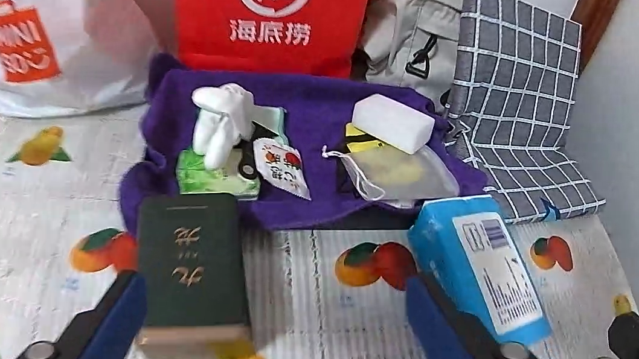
### How far away does the white sponge block at 381,117 sit from the point where this was shot?
around 38.8 centimeters

### Please tell me how long the white sponge block at 381,117 is.
around 8.9 centimeters

### Pick the nearer of the purple towel at 317,106 and the white plastic bag at 56,32.
the white plastic bag

### dist the purple towel at 317,106 to the white sponge block at 381,117?
around 10.6 centimeters

